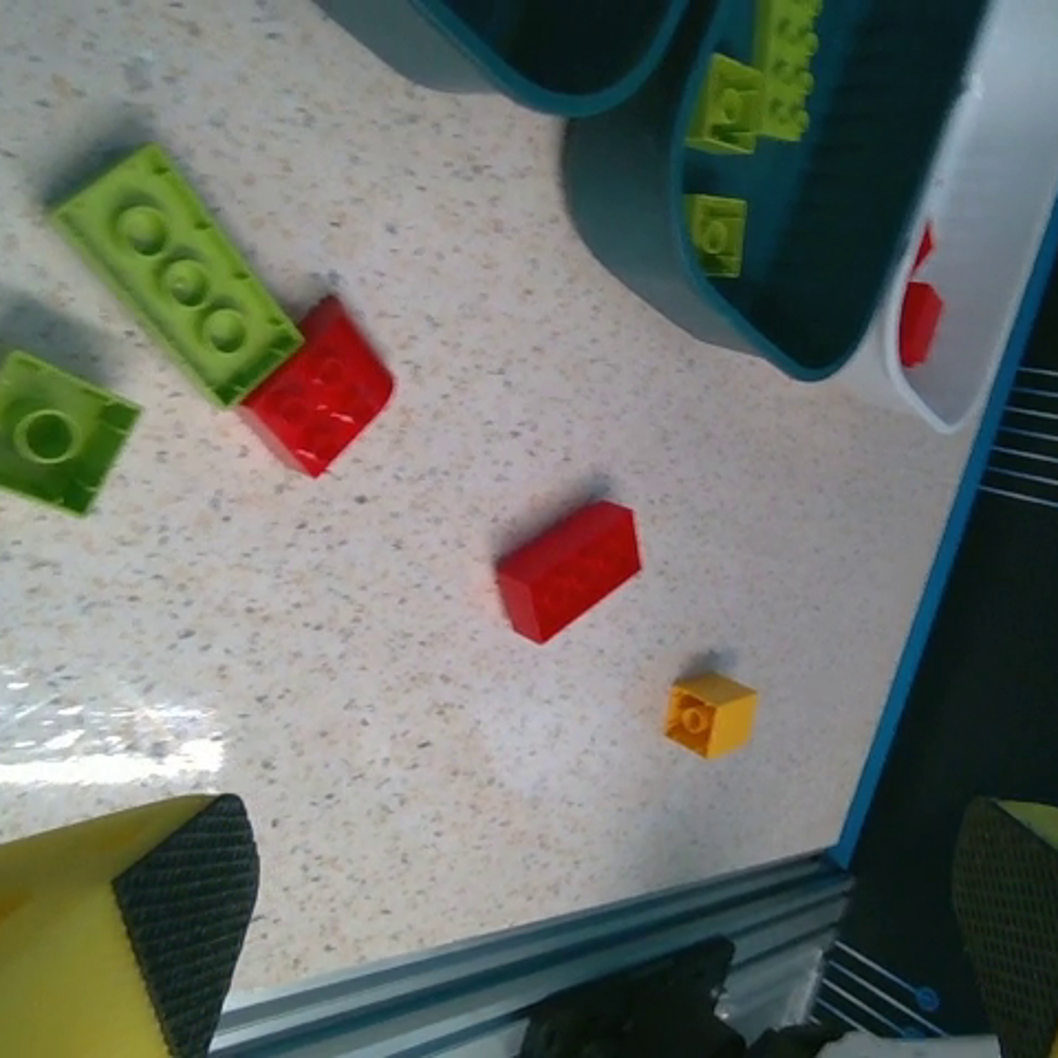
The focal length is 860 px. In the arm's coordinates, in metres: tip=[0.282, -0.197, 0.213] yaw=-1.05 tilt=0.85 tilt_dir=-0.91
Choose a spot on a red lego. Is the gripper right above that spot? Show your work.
Red lego: at (565, 571)
Where the gripper would land: (61, 493)
Offset right in the image ≈ 0.171 m
Offset up in the image ≈ -0.075 m
Image right, in the arm's axes = (cos(yaw), sin(yaw)) = (cos(-1.05), sin(-1.05)) = (0.498, -0.867)
Image up, in the arm's axes = (-sin(yaw), cos(yaw)) = (0.867, 0.498)
Move = offset right × image right + offset up × image up = 0.171 × (0.498, -0.867) + (-0.075) × (0.867, 0.498) = (0.020, -0.186) m
Target = tip + move = (0.282, -0.197) + (0.020, -0.186) = (0.302, -0.383) m
Length of the move = √(0.020² + (-0.186)²) = 0.187 m
Lined up (within 0.02 m)? 0.187 ≥ 0.02, so no
